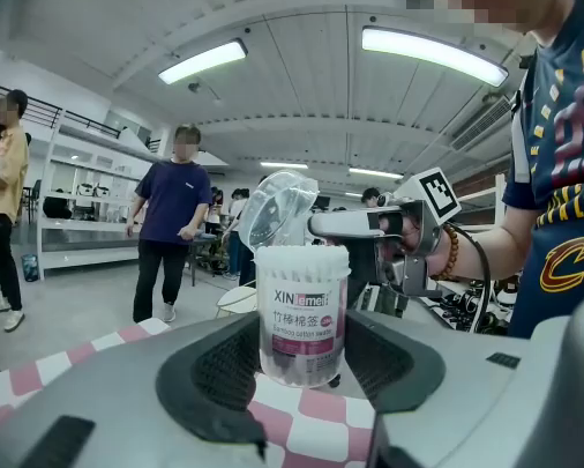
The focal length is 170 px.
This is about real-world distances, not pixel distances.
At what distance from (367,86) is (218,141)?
11.964ft

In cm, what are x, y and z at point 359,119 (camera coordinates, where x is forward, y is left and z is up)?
(235.9, -105.8, 183.3)

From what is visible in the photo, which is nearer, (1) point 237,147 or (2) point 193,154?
(2) point 193,154

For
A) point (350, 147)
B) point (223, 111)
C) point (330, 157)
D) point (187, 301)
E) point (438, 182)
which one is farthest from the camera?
point (330, 157)

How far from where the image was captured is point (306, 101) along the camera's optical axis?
217.2 centimetres

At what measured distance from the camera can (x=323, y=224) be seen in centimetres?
17.9

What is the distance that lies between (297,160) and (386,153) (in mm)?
2370

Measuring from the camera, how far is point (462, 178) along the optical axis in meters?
2.695

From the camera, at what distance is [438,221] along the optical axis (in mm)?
162

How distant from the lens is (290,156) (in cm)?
448.1

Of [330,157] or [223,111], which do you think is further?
[330,157]

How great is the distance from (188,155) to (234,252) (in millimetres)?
1905

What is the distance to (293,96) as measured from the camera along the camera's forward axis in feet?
6.915

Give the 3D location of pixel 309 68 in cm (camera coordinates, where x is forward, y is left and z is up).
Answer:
(154.6, -17.7, 190.8)

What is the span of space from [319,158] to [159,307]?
4414 millimetres

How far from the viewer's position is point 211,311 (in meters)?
1.771

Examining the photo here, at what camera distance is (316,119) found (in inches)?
100.21

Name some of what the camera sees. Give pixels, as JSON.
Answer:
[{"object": "cotton swab container", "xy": [301, 313]}]
